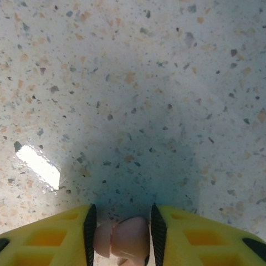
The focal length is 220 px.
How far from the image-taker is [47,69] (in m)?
0.081

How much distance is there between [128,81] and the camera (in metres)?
0.083

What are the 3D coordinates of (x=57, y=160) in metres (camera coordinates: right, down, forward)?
(-0.031, 0.011, 0.088)

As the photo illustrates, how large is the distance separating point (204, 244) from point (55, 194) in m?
0.061

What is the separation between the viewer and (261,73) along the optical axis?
0.083m

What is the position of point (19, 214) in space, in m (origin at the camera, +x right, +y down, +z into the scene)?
(-0.051, 0.036, 0.093)

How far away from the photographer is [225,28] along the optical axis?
8.0 cm

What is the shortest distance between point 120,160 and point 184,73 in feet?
0.138

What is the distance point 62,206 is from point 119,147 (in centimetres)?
3.7

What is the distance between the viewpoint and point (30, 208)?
9.2cm

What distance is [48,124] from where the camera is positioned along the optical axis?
0.085 metres

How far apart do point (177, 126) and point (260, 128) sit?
0.106 ft

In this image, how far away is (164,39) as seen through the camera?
0.263 ft

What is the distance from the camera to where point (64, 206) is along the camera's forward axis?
0.303ft
